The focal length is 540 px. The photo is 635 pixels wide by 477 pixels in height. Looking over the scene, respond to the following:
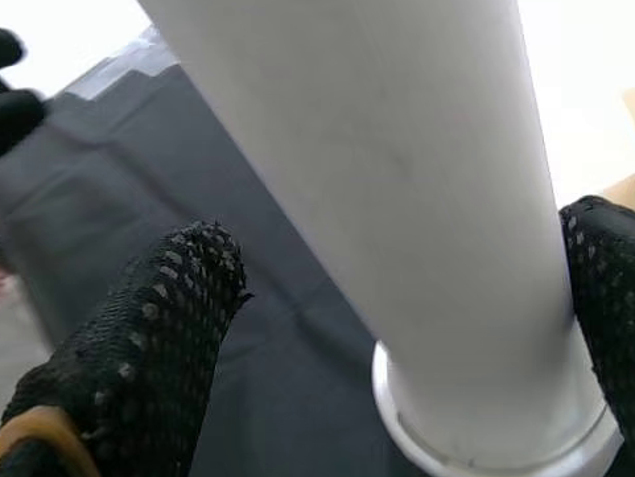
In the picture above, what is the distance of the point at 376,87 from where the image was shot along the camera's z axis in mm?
58

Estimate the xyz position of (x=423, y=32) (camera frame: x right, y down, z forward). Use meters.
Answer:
(0.011, -0.021, 0.054)

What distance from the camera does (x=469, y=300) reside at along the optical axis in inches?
3.02

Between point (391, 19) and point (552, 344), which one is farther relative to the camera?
point (552, 344)

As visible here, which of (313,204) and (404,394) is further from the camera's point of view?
(404,394)

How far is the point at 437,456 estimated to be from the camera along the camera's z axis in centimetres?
11.7

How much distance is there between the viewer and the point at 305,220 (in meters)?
0.079

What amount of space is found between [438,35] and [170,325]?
0.162ft

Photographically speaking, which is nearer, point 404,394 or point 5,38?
point 404,394

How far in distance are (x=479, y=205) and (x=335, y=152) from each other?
0.019m

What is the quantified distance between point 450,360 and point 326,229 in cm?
3.3

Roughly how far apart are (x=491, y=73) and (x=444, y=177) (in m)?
0.013

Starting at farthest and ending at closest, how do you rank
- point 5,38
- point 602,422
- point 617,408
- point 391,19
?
point 5,38 > point 602,422 > point 617,408 > point 391,19

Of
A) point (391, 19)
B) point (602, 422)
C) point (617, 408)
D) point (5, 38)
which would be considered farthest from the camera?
point (5, 38)

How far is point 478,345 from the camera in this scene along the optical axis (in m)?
0.084

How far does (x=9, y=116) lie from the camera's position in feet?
0.752

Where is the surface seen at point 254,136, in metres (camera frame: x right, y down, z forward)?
(-0.008, -0.012, 0.065)

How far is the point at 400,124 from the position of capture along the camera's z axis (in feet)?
0.196

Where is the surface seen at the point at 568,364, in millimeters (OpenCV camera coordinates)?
(44, 22, 93)

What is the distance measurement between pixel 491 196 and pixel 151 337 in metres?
0.046

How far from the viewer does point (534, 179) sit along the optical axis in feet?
0.221

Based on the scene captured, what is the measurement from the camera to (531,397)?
0.317ft

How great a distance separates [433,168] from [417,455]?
0.263 ft
